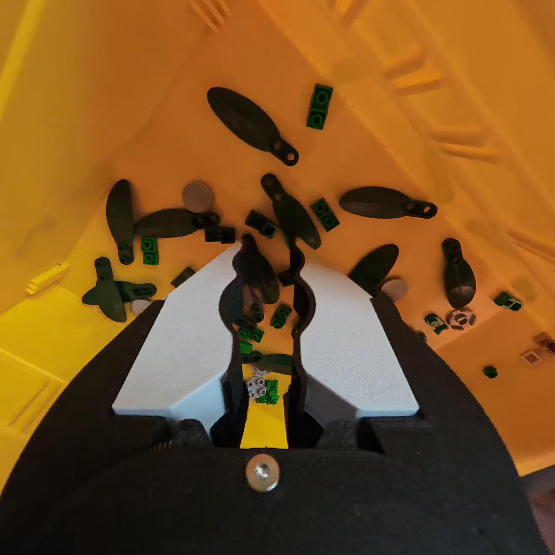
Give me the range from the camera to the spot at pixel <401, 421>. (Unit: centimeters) 6.3 cm
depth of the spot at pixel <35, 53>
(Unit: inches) 2.5 in
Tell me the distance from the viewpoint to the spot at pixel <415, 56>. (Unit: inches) 2.5 in
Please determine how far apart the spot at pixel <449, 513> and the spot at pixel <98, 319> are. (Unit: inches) 7.7 in
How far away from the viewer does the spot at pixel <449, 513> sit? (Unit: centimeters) 4.7 cm
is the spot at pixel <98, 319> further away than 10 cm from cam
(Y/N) Y
